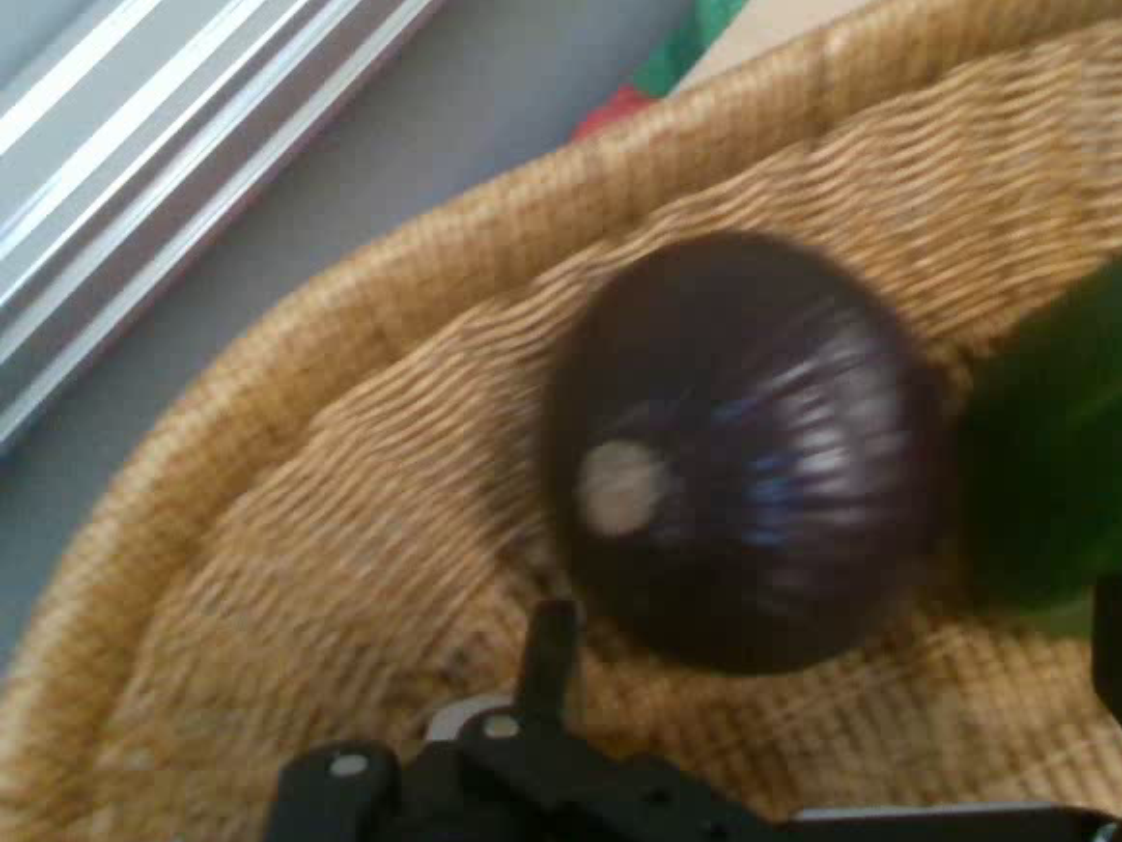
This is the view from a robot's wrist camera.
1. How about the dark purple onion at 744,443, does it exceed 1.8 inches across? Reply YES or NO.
YES
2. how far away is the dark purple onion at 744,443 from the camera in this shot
18.2 centimeters
